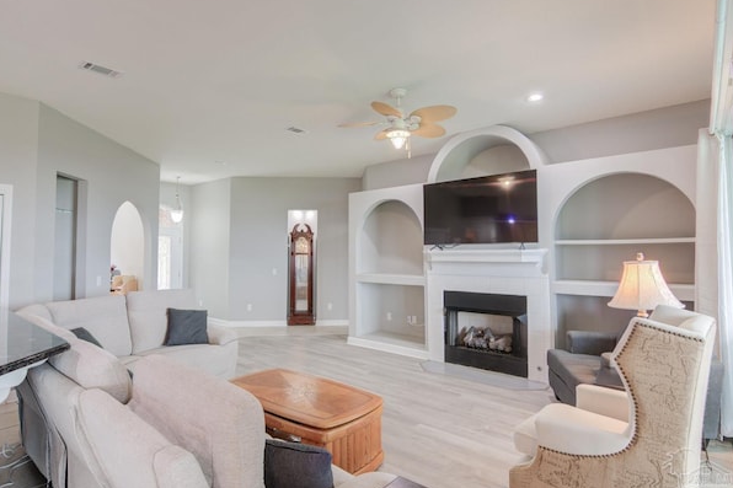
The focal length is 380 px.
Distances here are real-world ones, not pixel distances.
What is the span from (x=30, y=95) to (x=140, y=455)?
167 inches

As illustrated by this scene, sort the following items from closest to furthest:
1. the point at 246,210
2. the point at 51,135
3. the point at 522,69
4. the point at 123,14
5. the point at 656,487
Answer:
1. the point at 656,487
2. the point at 123,14
3. the point at 522,69
4. the point at 51,135
5. the point at 246,210

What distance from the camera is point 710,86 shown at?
11.4 feet

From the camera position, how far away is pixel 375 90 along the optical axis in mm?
3508

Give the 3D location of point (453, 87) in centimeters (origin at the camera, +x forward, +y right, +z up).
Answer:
(350, 80, 144)

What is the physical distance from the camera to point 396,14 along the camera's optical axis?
241 cm

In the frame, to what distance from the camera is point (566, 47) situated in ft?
9.29

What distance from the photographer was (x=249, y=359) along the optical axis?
515 cm

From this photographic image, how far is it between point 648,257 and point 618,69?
206cm

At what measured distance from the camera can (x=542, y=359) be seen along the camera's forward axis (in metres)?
4.21

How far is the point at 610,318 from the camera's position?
4232 millimetres

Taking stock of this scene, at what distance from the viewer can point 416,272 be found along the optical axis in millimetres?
6036

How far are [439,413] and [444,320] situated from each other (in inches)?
67.3

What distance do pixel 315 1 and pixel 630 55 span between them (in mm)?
2454

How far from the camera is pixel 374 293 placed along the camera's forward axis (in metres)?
6.37

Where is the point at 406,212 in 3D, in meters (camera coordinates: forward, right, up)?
(6.18, 0.65, 0.52)

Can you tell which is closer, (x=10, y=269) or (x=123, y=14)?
(x=123, y=14)

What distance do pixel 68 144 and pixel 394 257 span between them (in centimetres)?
457

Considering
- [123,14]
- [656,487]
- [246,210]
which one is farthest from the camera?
[246,210]

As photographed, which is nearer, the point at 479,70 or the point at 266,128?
the point at 479,70

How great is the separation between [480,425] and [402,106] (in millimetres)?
3055

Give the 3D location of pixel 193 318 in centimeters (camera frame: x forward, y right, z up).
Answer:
(405, -185, -80)

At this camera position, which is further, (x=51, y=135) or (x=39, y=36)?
(x=51, y=135)
